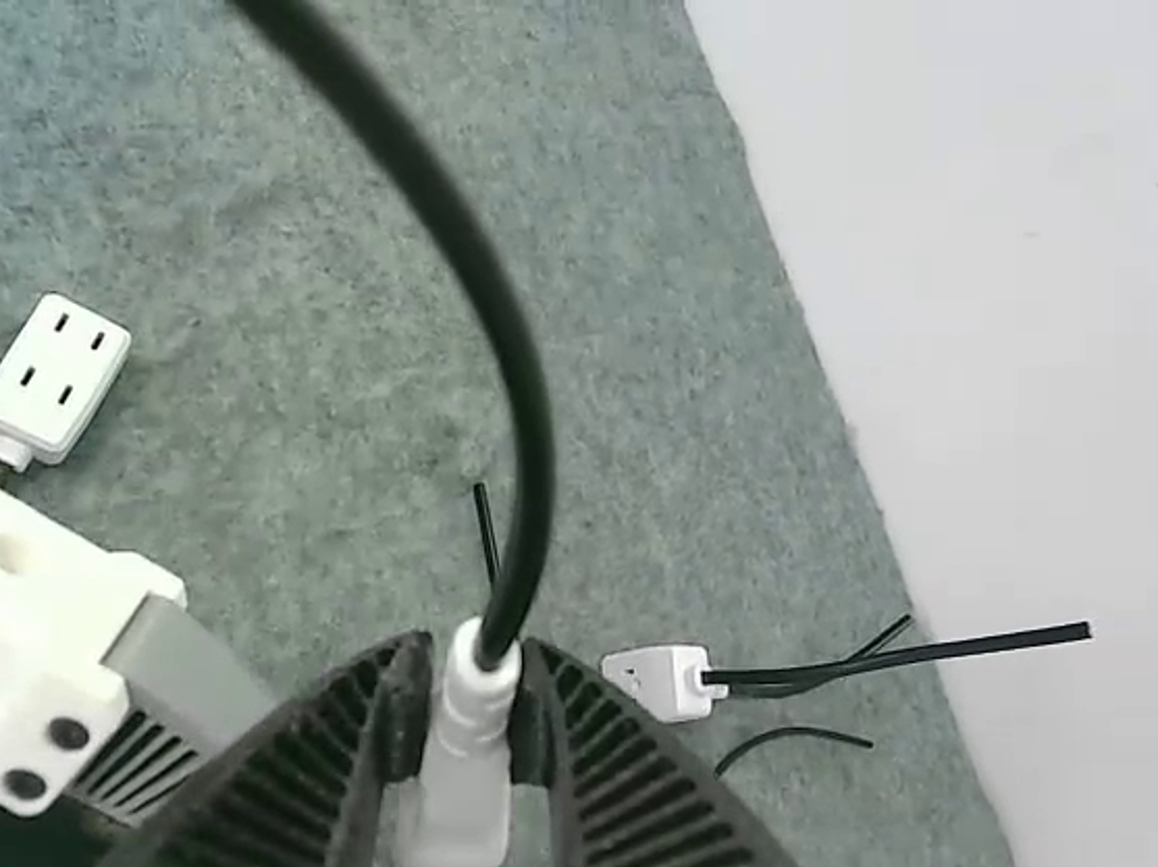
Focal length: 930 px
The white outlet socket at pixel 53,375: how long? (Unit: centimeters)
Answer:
5.8 cm
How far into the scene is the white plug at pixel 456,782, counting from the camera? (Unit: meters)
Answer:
0.133 m
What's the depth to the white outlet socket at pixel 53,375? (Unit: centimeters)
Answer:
30.1 cm
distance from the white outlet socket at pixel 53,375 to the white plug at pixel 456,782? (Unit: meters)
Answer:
0.235 m
